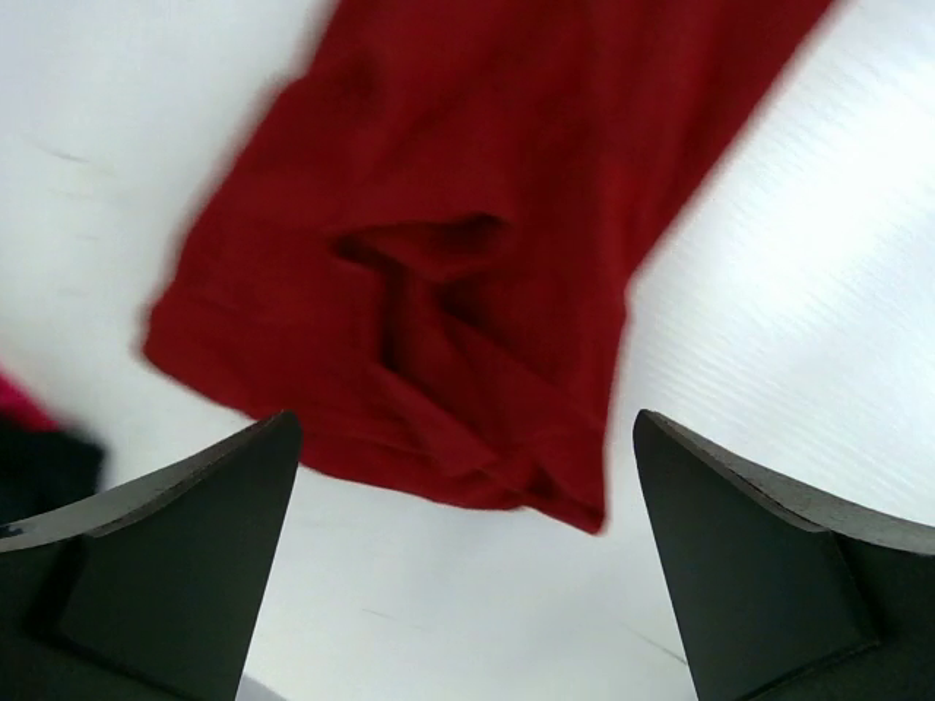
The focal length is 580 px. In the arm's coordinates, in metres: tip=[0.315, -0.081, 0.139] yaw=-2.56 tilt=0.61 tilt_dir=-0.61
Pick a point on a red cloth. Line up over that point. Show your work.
Red cloth: pixel (411, 259)
Spot straight below the gripper: (524, 333)
Offset right in the picture ~ -0.034 m
Offset up in the picture ~ 0.033 m
Picture right, in the arm's axes = (cos(yaw), sin(yaw)) = (cos(-2.56), sin(-2.56)) = (-0.836, -0.549)
Picture up, in the arm's axes = (-sin(yaw), cos(yaw)) = (0.549, -0.836)
Move = offset right * picture right + offset up * picture up = -0.034 * (-0.836, -0.549) + 0.033 * (0.549, -0.836) = (0.047, -0.009) m
Target = tip + move = (0.315, -0.081) + (0.047, -0.009) = (0.362, -0.090) m
Distance to move = sqrt(0.047**2 + (-0.009)**2) = 0.048 m
Lined up already (within 0.02 m)? 0.048 >= 0.02, so no
